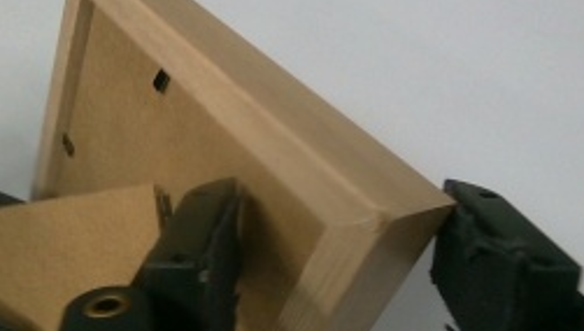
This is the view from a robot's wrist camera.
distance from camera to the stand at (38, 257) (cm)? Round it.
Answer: roughly 12 centimetres
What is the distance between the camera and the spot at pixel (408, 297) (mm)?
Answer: roughly 178 millimetres
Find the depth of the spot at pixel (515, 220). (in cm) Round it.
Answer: roughly 8 centimetres
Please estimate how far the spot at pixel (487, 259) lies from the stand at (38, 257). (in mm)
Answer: roughly 105 millimetres
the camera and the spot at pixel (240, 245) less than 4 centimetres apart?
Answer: nope
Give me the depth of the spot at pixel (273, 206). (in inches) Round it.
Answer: roughly 3 inches
